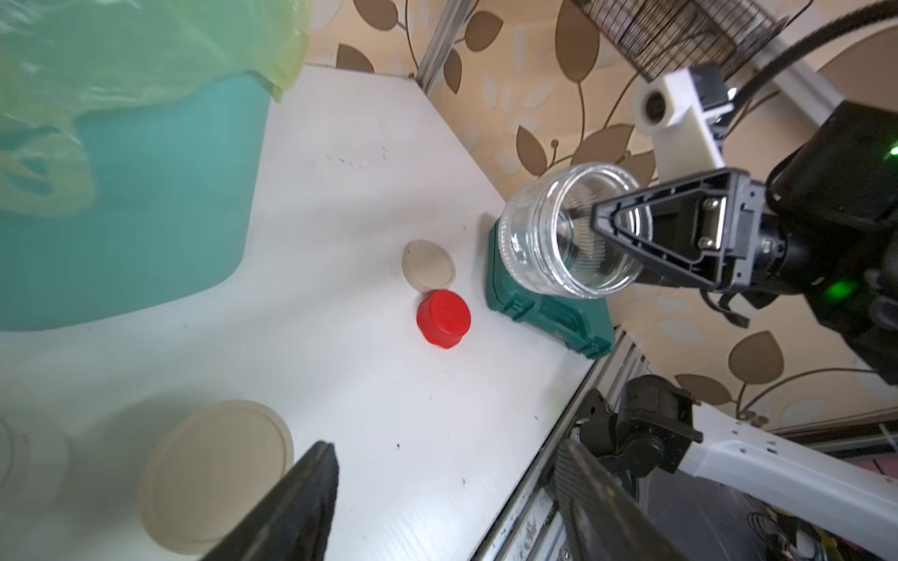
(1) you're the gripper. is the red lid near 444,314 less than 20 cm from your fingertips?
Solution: nope
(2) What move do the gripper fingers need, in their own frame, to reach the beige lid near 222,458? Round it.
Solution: left 14 cm, down 10 cm, forward 7 cm
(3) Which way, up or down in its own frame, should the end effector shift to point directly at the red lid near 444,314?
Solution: down
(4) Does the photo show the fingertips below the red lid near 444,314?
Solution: yep
